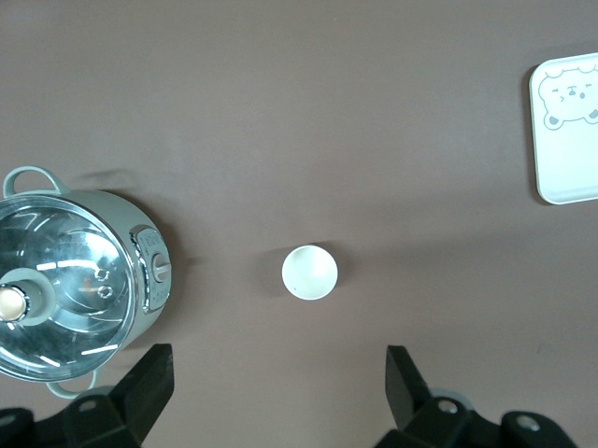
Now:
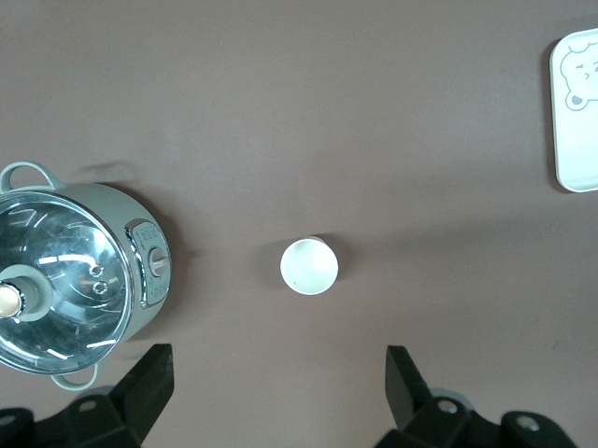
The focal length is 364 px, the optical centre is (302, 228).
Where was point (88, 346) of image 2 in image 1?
[86, 353]
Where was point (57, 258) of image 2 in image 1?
[56, 264]
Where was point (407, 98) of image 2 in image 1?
[401, 114]
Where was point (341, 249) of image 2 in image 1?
[340, 256]
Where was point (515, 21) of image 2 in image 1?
[498, 47]
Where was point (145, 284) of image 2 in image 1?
[148, 289]
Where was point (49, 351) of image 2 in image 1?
[45, 359]
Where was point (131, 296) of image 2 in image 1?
[135, 300]
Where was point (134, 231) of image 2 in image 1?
[138, 236]
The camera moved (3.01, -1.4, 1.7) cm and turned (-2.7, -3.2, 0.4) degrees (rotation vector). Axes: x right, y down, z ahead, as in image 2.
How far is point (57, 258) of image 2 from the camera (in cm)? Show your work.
Same point in image 1: (56, 264)
Lens distortion: small
Corrected for the turn = (56, 264) rotated by (2.7, 3.2, -0.4) degrees = (86, 247)
Disparity in x = 86 - 57 = 29 px
Pixels from centre = 86 - 302 = -216 px
Depth = (focal length × move right - pixels from centre × move ahead) / disparity = (364 × 3.01 - (-216) × 1.7) / 29 = (1095.64 - (-367.2)) / 29 = 1462.84 / 29 = 50.4 cm
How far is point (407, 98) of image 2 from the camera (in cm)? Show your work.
Same point in image 1: (401, 114)
Lens distortion: small
Corrected for the turn = (401, 114) rotated by (2.7, 3.2, -0.4) degrees = (424, 92)
Disparity in x = 424 - 407 = 17 px
Pixels from centre = 424 - 302 = 122 px
Depth = (focal length × move right - pixels from centre × move ahead) / disparity = (364 × 3.01 - 122 × 1.7) / 17 = (1095.64 - 207.4) / 17 = 888.24 / 17 = 52.2 cm
